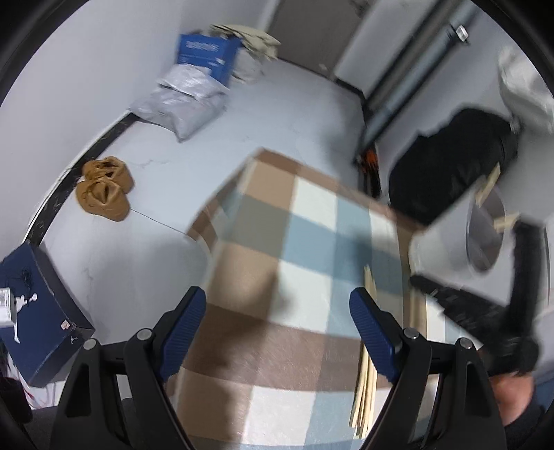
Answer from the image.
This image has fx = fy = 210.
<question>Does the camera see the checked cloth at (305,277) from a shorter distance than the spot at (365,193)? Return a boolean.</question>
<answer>true</answer>
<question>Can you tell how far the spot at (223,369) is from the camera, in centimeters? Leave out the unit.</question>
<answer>15.2</answer>
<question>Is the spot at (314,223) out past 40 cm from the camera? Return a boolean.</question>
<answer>false</answer>
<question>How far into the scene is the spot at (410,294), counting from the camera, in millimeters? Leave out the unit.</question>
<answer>263</answer>
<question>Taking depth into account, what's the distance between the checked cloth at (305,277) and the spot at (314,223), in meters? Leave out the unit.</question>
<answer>0.071</answer>
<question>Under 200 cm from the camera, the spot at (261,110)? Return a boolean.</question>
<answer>true</answer>
